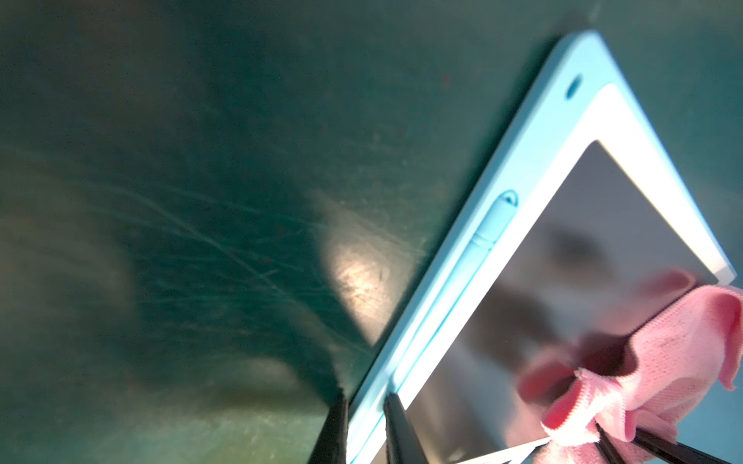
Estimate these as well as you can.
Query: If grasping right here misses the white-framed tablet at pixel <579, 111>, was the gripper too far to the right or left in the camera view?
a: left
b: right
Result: a: left
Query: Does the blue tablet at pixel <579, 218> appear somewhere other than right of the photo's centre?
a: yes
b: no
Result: b: no
